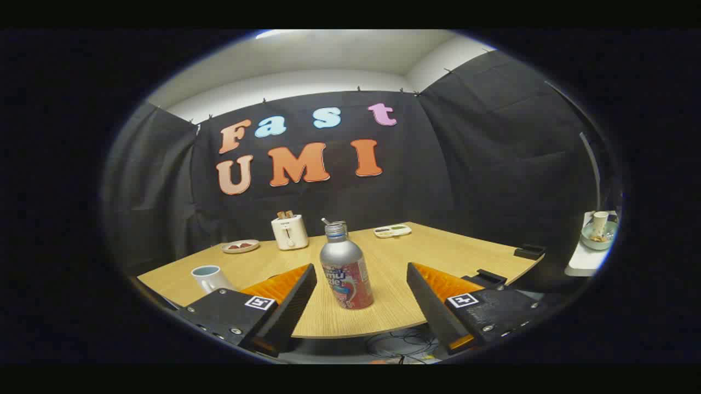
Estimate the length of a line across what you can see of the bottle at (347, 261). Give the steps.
Real span ≈ 6.3 cm
Endpoints: (322, 269), (364, 257)
Span in pixels = sqrt((364 - 322)^2 + (269 - 257)^2) = 44 px
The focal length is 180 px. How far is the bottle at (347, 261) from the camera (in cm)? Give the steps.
Distance = focal length * real span / span in pixels = 180 * 6.3 / 44 = 25.8 cm
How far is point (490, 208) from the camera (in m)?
0.79
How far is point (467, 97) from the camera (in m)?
0.71
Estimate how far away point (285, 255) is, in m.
0.65
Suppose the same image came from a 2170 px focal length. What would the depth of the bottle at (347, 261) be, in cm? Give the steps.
Distance = focal length * real span / span in pixels = 2170 * 6.3 / 44 = 310.7 cm
